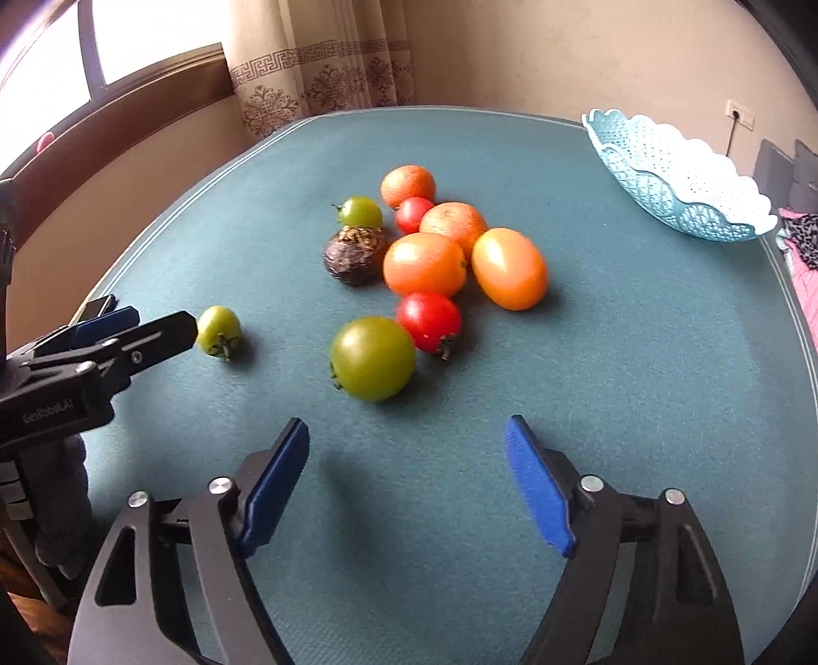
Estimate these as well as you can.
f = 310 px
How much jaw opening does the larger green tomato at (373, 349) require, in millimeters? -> 34
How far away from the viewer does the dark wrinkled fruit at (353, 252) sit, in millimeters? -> 171
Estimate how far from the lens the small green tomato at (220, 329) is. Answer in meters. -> 0.150
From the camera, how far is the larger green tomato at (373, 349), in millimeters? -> 119
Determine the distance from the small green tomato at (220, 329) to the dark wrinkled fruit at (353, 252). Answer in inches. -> 3.4
